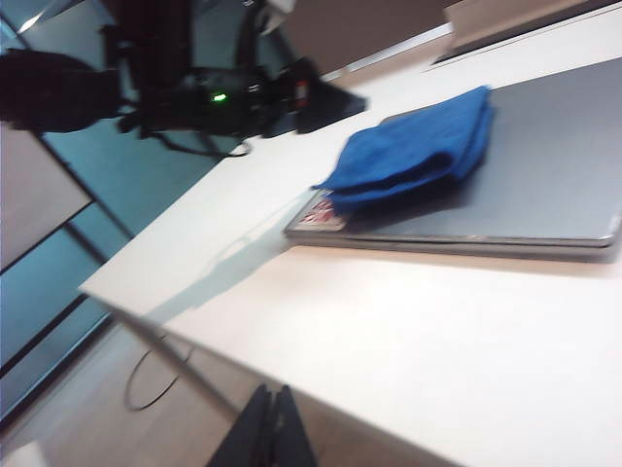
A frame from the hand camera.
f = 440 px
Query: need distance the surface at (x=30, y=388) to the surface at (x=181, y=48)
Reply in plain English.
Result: roughly 278 centimetres
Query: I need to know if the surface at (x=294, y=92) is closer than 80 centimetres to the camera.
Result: yep
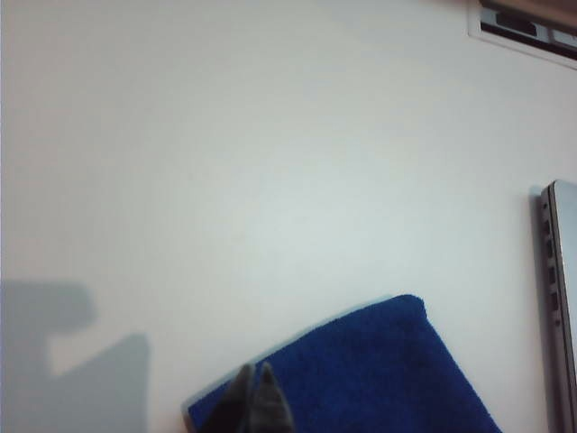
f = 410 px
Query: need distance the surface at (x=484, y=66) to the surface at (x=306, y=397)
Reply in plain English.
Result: roughly 37 centimetres
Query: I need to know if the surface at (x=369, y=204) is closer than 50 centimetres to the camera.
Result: yep
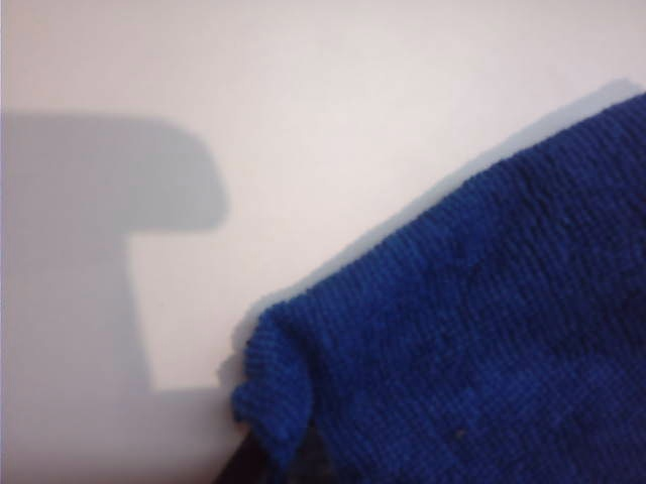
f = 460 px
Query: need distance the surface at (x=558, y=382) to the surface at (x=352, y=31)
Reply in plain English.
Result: roughly 10 centimetres
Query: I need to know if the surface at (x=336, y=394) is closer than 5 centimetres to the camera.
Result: nope
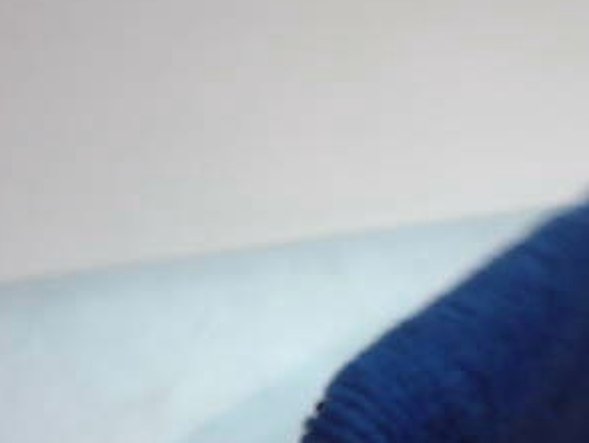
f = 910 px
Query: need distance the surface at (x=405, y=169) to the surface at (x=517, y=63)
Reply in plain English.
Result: roughly 9 centimetres
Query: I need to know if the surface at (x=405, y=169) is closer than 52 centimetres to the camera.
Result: yep
